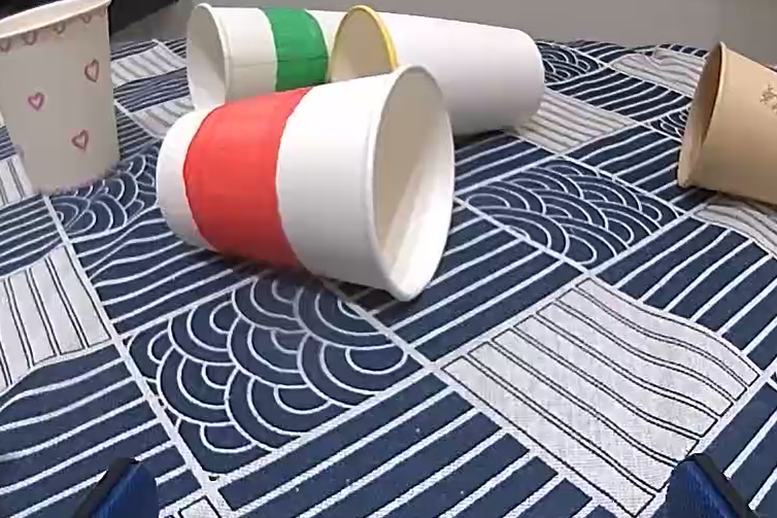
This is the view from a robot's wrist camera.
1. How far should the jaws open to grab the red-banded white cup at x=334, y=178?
approx. 59 millimeters
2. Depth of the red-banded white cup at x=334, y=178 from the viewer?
approx. 176 millimeters
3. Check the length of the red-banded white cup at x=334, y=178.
approx. 104 millimeters
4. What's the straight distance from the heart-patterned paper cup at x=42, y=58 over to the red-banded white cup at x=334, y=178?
approx. 175 millimeters
